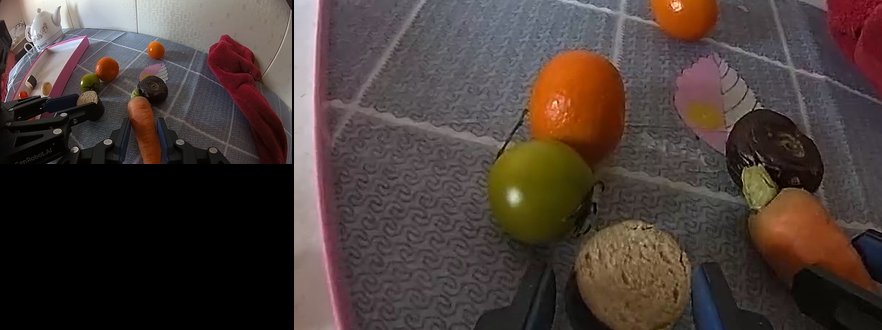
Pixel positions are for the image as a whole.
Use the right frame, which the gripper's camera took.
Let's figure out how wide the green tomato at pixel (543,192) is. In cm, please. Answer in a sentence.
=> I'd estimate 3.3 cm.
